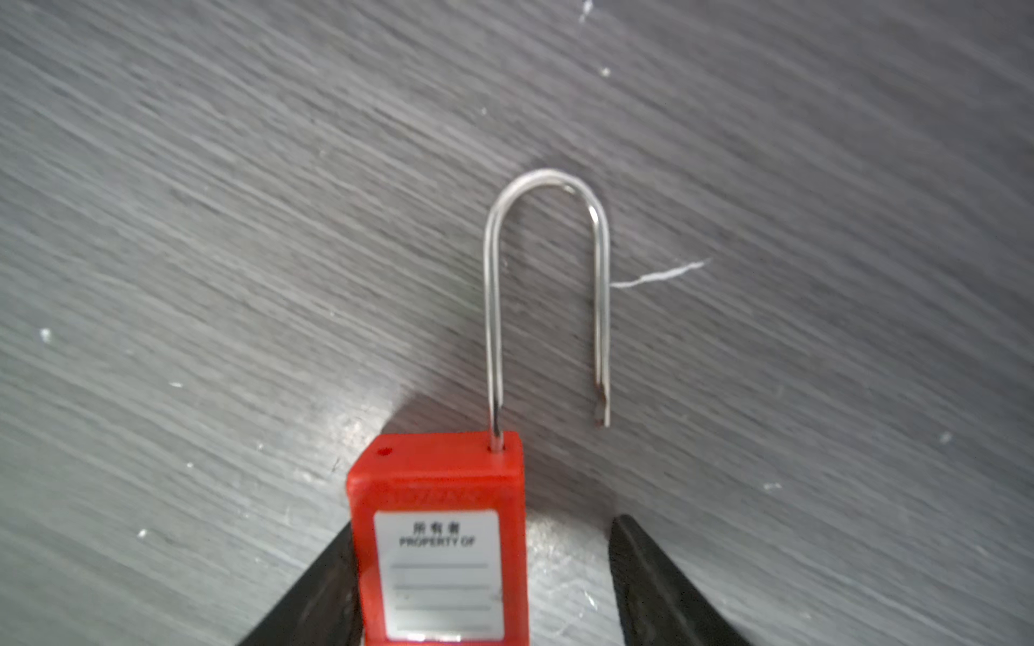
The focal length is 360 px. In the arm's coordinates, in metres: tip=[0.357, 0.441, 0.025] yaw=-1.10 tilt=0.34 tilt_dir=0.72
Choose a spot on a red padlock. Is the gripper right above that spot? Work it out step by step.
Red padlock: at (439, 560)
Spot straight below the gripper: (489, 533)
Error right in the picture ≈ -0.009 m
Error up in the picture ≈ 0.006 m (as if seen from straight overhead; perspective puts the point's pixel below the landing spot)
Picture right, in the arm's axes = (cos(yaw), sin(yaw)) = (cos(-1.10), sin(-1.10)) = (0.454, -0.891)
Picture up, in the arm's axes = (-sin(yaw), cos(yaw)) = (0.891, 0.454)
Move = error right × picture right + error up × picture up = -0.009 × (0.454, -0.891) + 0.006 × (0.891, 0.454) = (0.001, 0.011) m
Goal = tip + move = (0.357, 0.441) + (0.001, 0.011) = (0.358, 0.452) m
Length of the move = √(0.001² + 0.011²) = 0.011 m
Lined up (within 0.02 m)? 0.011 < 0.02, so yes
